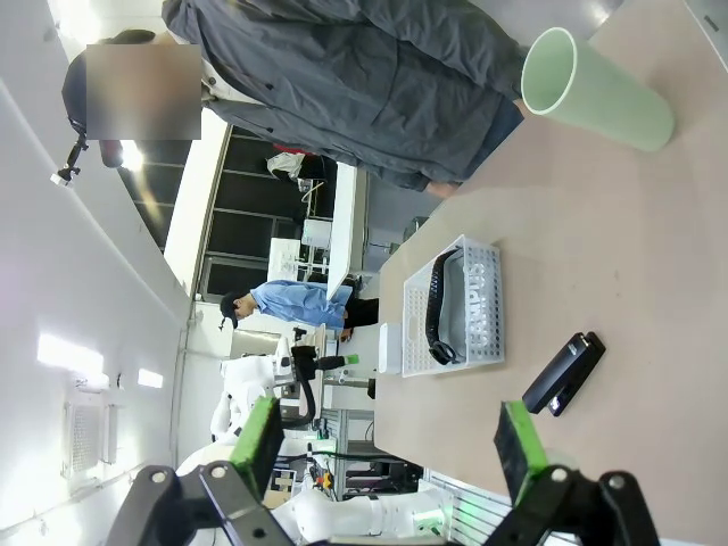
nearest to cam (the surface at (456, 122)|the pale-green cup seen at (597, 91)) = The pale-green cup seen at (597, 91)
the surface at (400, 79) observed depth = 0.7 m
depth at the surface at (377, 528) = 0.9 m
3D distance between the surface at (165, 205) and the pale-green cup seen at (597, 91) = 6.5 m
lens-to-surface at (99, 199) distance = 2.8 m
